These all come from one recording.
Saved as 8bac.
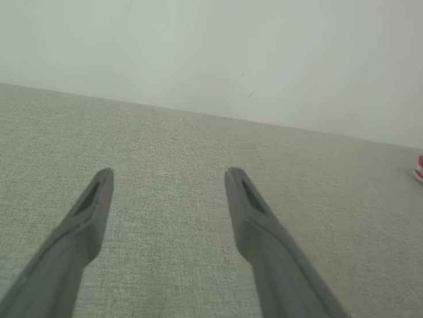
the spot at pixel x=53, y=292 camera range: 5.8cm
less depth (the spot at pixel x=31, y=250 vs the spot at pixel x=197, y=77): the spot at pixel x=31, y=250
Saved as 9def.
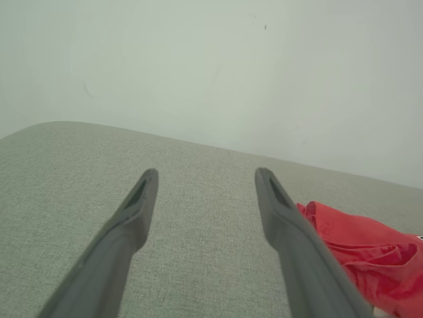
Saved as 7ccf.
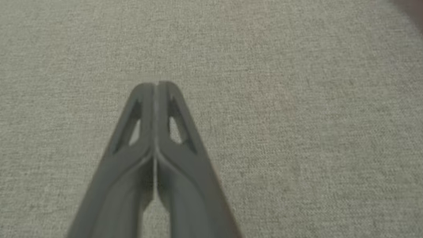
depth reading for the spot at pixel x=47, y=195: 18.2cm
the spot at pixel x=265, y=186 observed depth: 17.8cm
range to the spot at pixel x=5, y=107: 22.0cm
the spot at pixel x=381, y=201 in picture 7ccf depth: 17.1cm
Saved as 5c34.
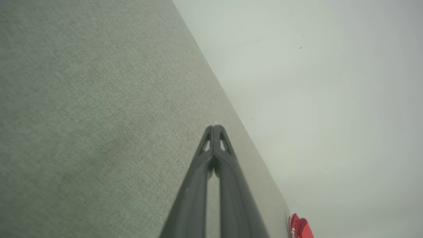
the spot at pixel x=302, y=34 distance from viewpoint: 47.5cm
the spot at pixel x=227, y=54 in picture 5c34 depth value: 53.4cm
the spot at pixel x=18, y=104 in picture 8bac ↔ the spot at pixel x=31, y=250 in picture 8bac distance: 22.0cm
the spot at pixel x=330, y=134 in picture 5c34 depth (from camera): 62.7cm
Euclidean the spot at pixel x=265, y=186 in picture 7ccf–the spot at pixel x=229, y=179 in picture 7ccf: 1.6cm
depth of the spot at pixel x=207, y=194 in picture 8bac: 24.6cm
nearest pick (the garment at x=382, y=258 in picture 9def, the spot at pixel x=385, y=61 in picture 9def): the garment at x=382, y=258 in picture 9def
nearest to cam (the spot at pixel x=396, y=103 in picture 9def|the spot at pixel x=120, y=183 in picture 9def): the spot at pixel x=120, y=183 in picture 9def
